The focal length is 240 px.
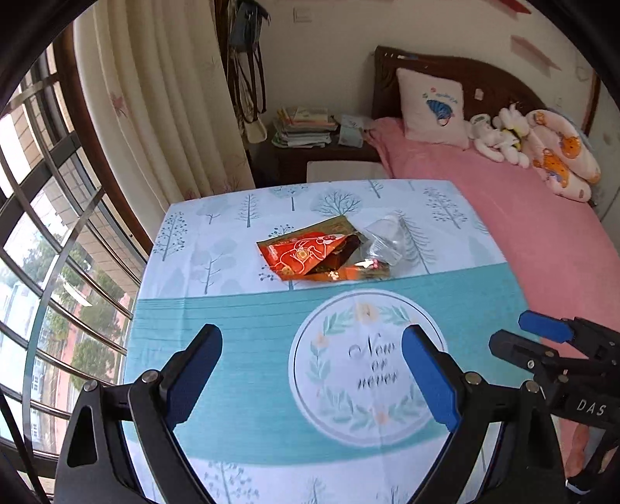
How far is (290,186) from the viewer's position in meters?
0.47

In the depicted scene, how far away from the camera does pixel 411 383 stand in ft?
0.79

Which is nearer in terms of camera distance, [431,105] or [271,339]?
[271,339]

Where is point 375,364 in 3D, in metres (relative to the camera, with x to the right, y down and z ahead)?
(0.079, 0.122, 0.259)

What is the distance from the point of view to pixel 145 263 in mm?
702

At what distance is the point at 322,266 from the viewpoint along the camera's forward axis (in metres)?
0.32

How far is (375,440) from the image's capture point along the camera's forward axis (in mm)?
204

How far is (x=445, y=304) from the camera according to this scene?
29.9cm

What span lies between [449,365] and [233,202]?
44.9 cm

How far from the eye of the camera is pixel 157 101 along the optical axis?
355 millimetres

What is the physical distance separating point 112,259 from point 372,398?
71.9 cm

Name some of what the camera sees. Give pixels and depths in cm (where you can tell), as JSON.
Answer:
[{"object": "table", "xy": [232, 330], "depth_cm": 29.1}, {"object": "crumpled clear plastic bag", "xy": [385, 240]}, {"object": "pink bed", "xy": [503, 202], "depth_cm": 65.2}]

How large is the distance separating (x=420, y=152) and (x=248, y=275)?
2.793 feet

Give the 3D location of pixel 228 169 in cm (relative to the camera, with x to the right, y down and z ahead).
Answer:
(-27.1, -31.4, 73.3)

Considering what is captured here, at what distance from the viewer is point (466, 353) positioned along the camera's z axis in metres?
0.25

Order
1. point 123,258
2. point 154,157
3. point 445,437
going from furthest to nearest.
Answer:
point 123,258, point 154,157, point 445,437

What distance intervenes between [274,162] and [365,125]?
460 millimetres

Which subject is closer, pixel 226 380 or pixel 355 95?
pixel 226 380
